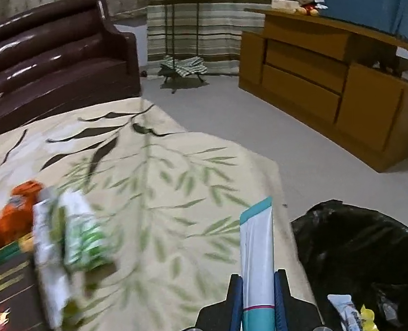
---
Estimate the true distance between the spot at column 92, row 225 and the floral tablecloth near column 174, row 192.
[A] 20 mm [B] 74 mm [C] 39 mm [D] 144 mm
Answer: B
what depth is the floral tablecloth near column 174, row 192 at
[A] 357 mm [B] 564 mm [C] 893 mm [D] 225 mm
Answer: D
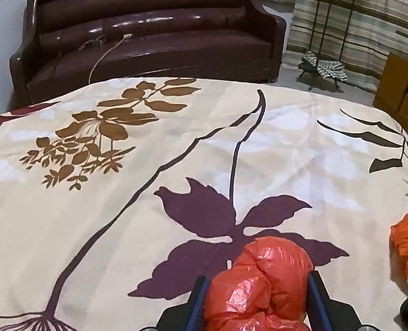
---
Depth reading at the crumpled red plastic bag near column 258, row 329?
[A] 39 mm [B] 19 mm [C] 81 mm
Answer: C
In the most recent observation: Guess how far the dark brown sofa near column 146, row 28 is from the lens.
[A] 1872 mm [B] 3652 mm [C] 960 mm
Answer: A
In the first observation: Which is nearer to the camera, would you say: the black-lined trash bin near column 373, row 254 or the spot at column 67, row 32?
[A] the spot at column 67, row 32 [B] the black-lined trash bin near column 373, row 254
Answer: B
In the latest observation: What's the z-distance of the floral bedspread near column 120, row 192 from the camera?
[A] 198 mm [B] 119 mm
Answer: A
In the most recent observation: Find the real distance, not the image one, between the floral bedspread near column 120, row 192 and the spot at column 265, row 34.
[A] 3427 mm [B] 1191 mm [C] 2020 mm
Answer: C
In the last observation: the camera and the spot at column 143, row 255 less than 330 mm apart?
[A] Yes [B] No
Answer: A
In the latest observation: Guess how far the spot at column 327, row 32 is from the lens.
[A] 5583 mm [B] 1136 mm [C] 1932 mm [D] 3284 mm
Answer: C
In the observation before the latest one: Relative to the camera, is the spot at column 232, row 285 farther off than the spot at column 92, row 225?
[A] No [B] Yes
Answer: A
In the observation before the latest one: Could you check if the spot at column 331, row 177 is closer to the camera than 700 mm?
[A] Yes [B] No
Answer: B
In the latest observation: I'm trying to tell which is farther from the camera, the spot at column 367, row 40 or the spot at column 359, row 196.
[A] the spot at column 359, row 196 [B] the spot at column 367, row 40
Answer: B
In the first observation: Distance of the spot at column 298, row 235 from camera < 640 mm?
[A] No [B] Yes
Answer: B
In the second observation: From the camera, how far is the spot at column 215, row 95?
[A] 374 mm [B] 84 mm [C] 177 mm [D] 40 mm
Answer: A
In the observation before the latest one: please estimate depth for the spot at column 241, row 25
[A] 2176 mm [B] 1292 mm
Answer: A
